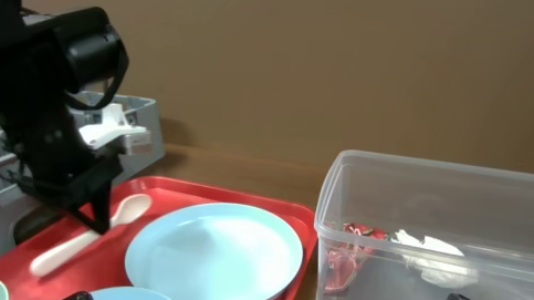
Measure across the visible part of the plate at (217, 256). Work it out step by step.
True size ≈ 18.1 cm
Edge pixels: (125, 261), (301, 261)
Size in pixels = 301 - 125 = 176 px
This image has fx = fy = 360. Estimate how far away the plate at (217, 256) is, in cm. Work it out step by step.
Distance from the camera = focal length * true size / size in pixels = 360 * 18.1 / 176 = 37.0 cm
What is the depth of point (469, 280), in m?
0.252
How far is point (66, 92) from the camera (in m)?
0.304
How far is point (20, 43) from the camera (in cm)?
26.5
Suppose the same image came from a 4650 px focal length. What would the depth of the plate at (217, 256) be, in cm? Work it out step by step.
Distance from the camera = focal length * true size / size in pixels = 4650 * 18.1 / 176 = 478.2 cm
